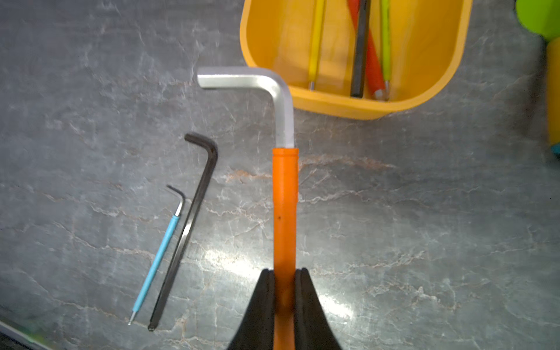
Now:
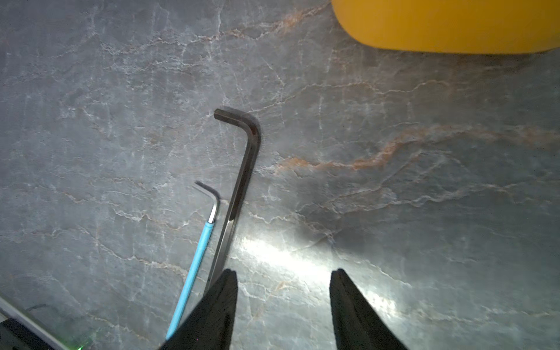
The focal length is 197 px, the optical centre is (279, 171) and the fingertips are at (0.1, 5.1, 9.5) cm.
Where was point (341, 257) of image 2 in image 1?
[268, 238]
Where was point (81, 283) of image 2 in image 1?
[51, 273]
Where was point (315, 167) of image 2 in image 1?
[253, 177]
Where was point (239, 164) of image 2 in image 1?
[201, 173]
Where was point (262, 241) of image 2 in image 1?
[215, 228]
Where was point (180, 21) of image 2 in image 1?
[162, 67]
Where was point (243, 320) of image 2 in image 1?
[198, 289]
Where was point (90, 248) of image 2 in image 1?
[64, 241]
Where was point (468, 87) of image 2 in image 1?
[340, 134]
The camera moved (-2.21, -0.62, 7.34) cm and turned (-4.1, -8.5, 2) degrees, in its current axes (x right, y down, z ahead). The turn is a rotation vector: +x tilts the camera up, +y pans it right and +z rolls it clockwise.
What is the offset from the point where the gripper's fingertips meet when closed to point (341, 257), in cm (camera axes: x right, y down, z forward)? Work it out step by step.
Same point in image 1: (268, 238)
Lens distortion: small
Corrected for the turn = (268, 238) rotated by (4.1, 8.5, -2) degrees = (299, 223)
Shift in x = 299 - 341 = -42 px
Pixels from centre = 299 - 279 = 20 px
Depth = (focal length * move right - pixels from centre * move ahead) / shift = (197 * (-2.21) - 20 * 7.34) / (-42) = (-435.37 - 146.8) / (-42) = -582.17 / (-42) = 13.9 cm
Right of the camera: about 4.4 cm
Down from the camera: about 5.7 cm
Offset = (right, down, depth) - fingertips = (4.4, 5.7, 13.9) - (0.1, 5.1, 9.5) = (4.3, 0.6, 4.4) cm
Would the fingertips close on that exact spot? no
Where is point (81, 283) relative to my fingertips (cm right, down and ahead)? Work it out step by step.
Same point in image 1: (51, 273)
Lens distortion: small
Corrected for the turn = (51, 273) rotated by (4.1, 8.5, -2) degrees = (118, 250)
Shift in x = 118 - 81 = 37 px
Pixels from centre = 118 - 279 = -161 px
Depth = (focal length * move right - pixels from centre * move ahead) / shift = (197 * (-2.21) - (-161) * 7.34) / 37 = (-435.37 - (-1181.74)) / 37 = 746.37 / 37 = 20.2 cm
Right of the camera: about -20.4 cm
Down from the camera: about 10.8 cm
Offset = (right, down, depth) - fingertips = (-20.4, 10.8, 20.2) - (0.1, 5.1, 9.5) = (-20.5, 5.7, 10.7) cm
Would the fingertips close on that exact spot? no
